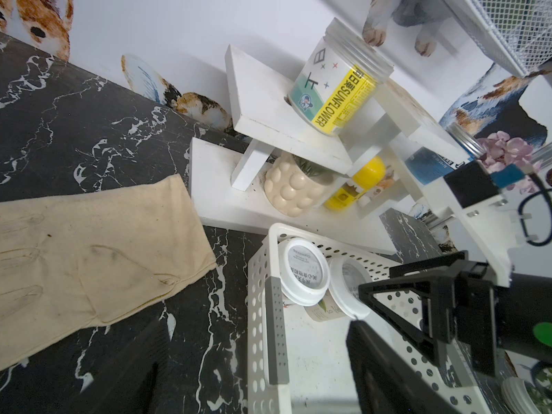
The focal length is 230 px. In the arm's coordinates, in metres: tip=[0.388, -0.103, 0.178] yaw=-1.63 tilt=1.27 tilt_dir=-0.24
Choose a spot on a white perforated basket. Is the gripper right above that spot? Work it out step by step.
White perforated basket: pixel (268, 398)
Going straight down, the gripper lands at: (165, 386)
Gap right in the image ~ 0.074 m
Gap up in the image ~ -0.009 m
Image right, in the arm's axes = (cos(yaw), sin(yaw)) = (cos(-1.63), sin(-1.63)) = (-0.059, -0.998)
Image up, in the arm's axes = (-sin(yaw), cos(yaw)) = (0.998, -0.059)
Move = gap right * image right + gap up * image up = 0.074 * (-0.059, -0.998) + (-0.009) * (0.998, -0.059) = (-0.013, -0.073) m
Target = tip + move = (0.388, -0.103) + (-0.013, -0.073) = (0.375, -0.176) m
Distance to move = sqrt((-0.013)**2 + (-0.073)**2) = 0.074 m
Lined up (within 0.02 m)? 0.074 >= 0.02, so no
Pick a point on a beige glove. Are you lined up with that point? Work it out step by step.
Beige glove: pixel (50, 266)
Going straight down, the gripper lands at: (165, 386)
Gap right in the image ~ -0.117 m
Gap up in the image ~ 0.069 m
Image right, in the arm's axes = (cos(yaw), sin(yaw)) = (cos(-1.63), sin(-1.63)) = (-0.059, -0.998)
Image up, in the arm's axes = (-sin(yaw), cos(yaw)) = (0.998, -0.059)
Move = gap right * image right + gap up * image up = -0.117 * (-0.059, -0.998) + 0.069 * (0.998, -0.059) = (0.076, 0.113) m
Target = tip + move = (0.388, -0.103) + (0.076, 0.113) = (0.464, 0.010) m
Distance to move = sqrt(0.076**2 + 0.113**2) = 0.136 m
Lined up (within 0.02 m)? 0.136 >= 0.02, so no
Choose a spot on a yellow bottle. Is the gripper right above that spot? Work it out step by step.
Yellow bottle: pixel (369, 176)
Going straight down, the gripper lands at: (165, 386)
Gap right in the image ~ 0.251 m
Gap up in the image ~ 0.283 m
Image right, in the arm's axes = (cos(yaw), sin(yaw)) = (cos(-1.63), sin(-1.63)) = (-0.059, -0.998)
Image up, in the arm's axes = (-sin(yaw), cos(yaw)) = (0.998, -0.059)
Move = gap right * image right + gap up * image up = 0.251 * (-0.059, -0.998) + 0.283 * (0.998, -0.059) = (0.268, -0.267) m
Target = tip + move = (0.388, -0.103) + (0.268, -0.267) = (0.656, -0.370) m
Distance to move = sqrt(0.268**2 + (-0.267)**2) = 0.378 m
Lined up (within 0.02 m)? 0.378 >= 0.02, so no
